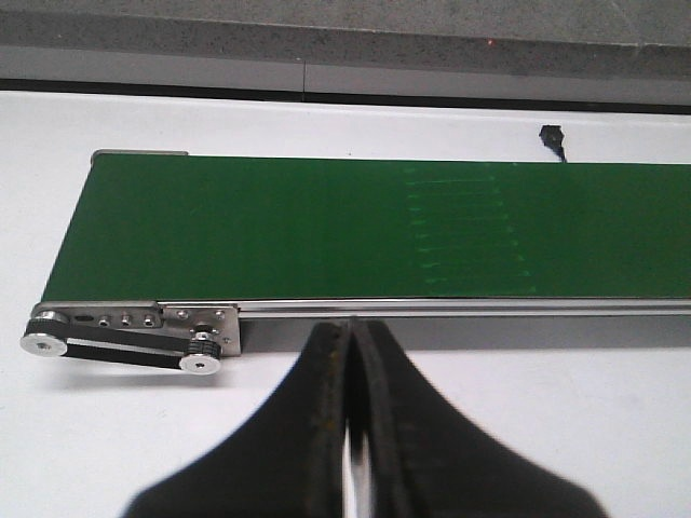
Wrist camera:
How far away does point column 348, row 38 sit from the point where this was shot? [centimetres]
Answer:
56.7 centimetres
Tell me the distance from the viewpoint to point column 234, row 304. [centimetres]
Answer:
36.0 centimetres
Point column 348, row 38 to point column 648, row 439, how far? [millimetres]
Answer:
457 millimetres
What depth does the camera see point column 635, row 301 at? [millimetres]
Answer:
387 millimetres
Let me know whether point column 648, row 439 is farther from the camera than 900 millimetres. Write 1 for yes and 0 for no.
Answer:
0
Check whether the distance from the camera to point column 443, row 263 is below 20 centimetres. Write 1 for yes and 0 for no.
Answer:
0
